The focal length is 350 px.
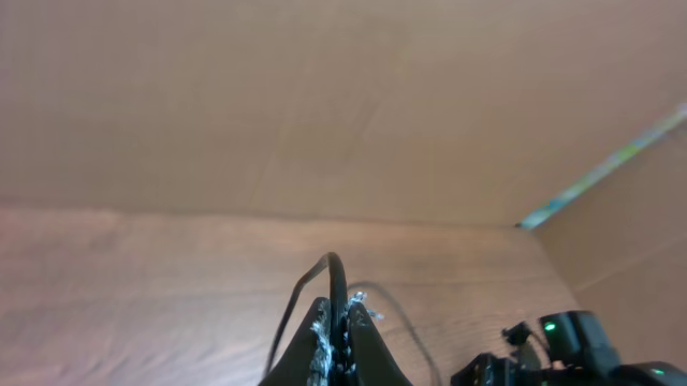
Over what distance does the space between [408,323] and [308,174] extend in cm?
35.7

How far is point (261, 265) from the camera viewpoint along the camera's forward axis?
65.0 centimetres

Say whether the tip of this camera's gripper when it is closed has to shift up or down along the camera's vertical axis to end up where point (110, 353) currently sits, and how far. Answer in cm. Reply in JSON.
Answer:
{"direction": "down", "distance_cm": 18.4}

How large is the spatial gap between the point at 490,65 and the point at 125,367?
27.71 inches

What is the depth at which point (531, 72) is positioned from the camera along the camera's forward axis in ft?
1.980

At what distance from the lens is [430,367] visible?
0.653 m

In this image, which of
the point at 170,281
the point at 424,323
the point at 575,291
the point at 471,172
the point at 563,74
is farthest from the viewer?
the point at 575,291

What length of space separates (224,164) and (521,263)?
0.839 metres

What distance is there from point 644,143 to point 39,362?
127.6cm

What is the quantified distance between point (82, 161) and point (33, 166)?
6.2cm

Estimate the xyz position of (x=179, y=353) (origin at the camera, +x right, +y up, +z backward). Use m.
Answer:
(-0.240, -0.232, -0.503)

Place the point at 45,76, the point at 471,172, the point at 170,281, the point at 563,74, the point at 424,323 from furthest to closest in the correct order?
the point at 471,172 > the point at 424,323 > the point at 563,74 > the point at 170,281 > the point at 45,76

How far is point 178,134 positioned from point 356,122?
11.11 inches

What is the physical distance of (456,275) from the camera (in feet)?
2.770

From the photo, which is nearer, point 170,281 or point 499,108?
point 170,281

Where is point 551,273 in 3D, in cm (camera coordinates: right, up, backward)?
(60.3, -23.4, -101.1)

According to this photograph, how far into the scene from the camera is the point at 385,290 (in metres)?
0.729

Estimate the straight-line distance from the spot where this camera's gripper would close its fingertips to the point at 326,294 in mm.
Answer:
593

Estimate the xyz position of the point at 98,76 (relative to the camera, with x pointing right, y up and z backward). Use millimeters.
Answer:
(-306, 146, -428)

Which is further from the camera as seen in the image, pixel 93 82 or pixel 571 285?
pixel 571 285

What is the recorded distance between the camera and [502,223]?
41.81 inches

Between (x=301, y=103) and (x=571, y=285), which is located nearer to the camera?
(x=301, y=103)

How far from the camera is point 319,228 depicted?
0.763 metres

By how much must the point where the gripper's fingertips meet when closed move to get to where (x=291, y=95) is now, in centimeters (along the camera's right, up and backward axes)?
(-7.9, 18.1, -42.7)

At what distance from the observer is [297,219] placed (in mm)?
757

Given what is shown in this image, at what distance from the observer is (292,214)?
75.2 cm

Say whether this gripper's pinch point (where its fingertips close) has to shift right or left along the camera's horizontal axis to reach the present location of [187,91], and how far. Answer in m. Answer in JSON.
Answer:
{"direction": "left", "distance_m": 0.214}
